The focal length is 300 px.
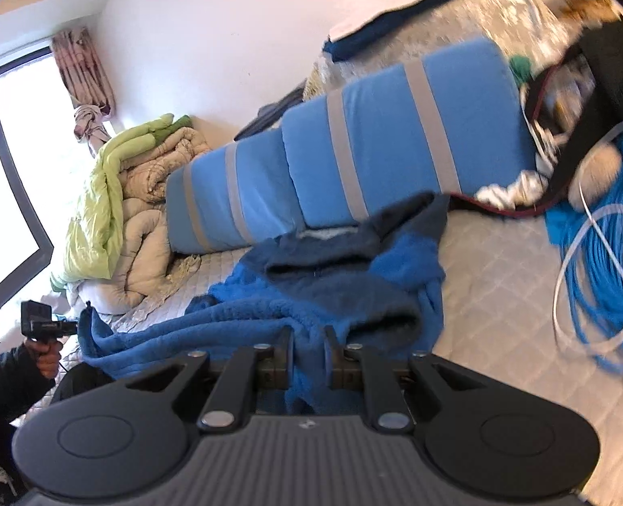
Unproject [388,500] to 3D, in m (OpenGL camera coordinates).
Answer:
(0.013, -0.039, -0.035)

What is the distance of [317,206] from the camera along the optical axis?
0.76m

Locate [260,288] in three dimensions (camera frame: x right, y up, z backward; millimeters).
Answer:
(-100, -70, -578)

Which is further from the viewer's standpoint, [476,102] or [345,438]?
[476,102]

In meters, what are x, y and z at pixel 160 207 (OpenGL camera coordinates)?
(-0.595, 0.183, -1.068)

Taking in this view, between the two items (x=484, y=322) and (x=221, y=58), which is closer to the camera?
(x=484, y=322)

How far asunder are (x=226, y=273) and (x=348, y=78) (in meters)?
0.65

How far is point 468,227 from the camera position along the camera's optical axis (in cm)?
47.3

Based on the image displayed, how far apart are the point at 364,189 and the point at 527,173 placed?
14.12 inches

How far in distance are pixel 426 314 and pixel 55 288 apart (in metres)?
1.36

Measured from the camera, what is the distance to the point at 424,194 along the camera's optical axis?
0.51 metres

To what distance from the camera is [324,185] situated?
71.8 cm

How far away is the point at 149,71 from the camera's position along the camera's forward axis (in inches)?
47.11

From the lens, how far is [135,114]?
4.636ft

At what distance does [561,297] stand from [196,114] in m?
1.49

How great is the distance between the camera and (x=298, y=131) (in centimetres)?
72.3

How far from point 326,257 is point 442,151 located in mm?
311

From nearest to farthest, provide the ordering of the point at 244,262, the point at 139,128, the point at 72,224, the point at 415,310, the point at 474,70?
the point at 415,310, the point at 474,70, the point at 244,262, the point at 72,224, the point at 139,128

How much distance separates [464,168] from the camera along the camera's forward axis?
508 millimetres

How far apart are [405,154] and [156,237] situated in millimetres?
896

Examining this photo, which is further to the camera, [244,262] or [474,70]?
[244,262]

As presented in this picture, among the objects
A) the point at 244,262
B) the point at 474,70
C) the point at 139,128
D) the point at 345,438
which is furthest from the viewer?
the point at 139,128

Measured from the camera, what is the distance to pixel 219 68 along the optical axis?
1056 mm
